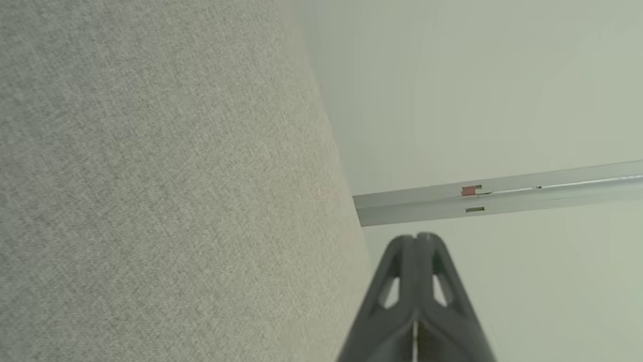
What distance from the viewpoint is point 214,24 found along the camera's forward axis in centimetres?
28.8

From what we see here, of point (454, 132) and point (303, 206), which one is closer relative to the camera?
point (303, 206)

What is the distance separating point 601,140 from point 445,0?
335mm

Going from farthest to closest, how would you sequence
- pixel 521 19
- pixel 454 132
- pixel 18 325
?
pixel 454 132
pixel 521 19
pixel 18 325

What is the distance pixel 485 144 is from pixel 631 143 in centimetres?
23.6

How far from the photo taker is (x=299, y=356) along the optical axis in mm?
320

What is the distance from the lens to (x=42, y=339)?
168 millimetres

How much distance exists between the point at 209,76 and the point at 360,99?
0.516m

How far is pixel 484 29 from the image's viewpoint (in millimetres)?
671

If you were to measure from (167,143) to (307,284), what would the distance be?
164mm

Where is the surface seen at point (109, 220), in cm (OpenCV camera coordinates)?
(-8.4, 1.7, 19.8)

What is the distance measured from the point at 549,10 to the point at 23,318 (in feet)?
2.299

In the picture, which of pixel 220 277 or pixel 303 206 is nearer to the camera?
pixel 220 277

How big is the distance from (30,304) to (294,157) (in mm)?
222

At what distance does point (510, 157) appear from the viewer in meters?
0.741

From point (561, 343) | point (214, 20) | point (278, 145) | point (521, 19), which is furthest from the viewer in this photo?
point (561, 343)

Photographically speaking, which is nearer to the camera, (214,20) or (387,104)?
(214,20)

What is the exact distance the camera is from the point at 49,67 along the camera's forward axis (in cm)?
18.6

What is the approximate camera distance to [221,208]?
0.871ft

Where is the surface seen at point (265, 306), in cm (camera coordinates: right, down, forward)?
(-3.5, 7.9, 29.2)

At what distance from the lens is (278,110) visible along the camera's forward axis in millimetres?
353

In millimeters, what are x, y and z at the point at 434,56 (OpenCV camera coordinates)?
(176, -193, 708)

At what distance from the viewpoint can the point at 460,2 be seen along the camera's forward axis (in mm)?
665
